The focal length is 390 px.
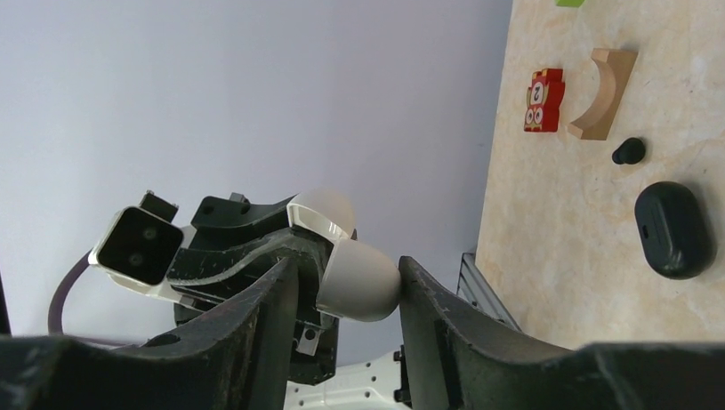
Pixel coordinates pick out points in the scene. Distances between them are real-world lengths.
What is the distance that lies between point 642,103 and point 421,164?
1.364 ft

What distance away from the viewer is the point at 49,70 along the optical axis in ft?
2.138

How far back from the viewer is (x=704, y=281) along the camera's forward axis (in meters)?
0.246

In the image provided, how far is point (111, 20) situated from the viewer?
631 mm

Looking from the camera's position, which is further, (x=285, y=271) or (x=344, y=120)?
(x=344, y=120)

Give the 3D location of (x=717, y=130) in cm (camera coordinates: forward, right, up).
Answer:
(24.4, 22.5, 4.7)

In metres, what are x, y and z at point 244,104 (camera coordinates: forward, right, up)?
(0.673, -0.207, 0.176)

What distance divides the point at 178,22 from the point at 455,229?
1.996 feet

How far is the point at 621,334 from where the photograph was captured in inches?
12.50

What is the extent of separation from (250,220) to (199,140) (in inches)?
21.53

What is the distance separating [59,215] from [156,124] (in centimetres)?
27.4

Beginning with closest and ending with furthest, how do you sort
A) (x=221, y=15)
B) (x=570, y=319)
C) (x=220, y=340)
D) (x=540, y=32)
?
(x=220, y=340), (x=570, y=319), (x=540, y=32), (x=221, y=15)

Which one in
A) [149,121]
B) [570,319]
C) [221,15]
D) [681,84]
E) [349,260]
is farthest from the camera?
[149,121]

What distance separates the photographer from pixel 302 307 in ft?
0.667

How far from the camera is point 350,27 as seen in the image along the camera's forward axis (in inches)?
25.23

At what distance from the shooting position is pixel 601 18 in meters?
0.367

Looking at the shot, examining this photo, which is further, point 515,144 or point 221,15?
point 221,15

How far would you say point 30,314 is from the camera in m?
0.787

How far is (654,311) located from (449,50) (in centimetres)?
50.6

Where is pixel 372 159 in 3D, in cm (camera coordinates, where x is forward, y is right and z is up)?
(70.3, 1.8, 8.2)

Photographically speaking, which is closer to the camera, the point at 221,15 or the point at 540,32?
the point at 540,32

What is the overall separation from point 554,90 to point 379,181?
1.151 ft

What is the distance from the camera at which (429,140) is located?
695 millimetres
